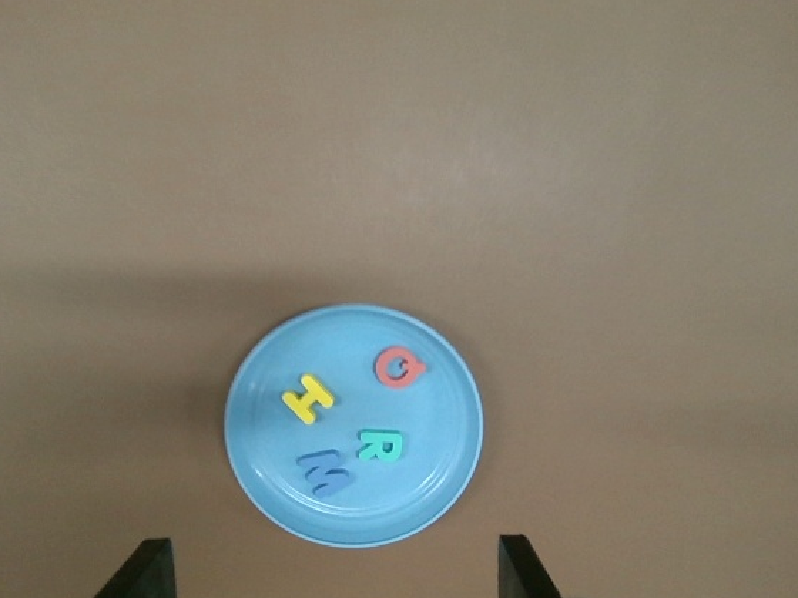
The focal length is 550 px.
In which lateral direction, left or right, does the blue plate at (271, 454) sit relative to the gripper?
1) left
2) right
1

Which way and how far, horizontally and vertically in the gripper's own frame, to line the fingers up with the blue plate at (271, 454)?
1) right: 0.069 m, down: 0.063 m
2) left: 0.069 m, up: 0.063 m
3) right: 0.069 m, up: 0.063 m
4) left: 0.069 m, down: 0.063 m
4

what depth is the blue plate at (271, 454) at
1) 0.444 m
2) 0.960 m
1

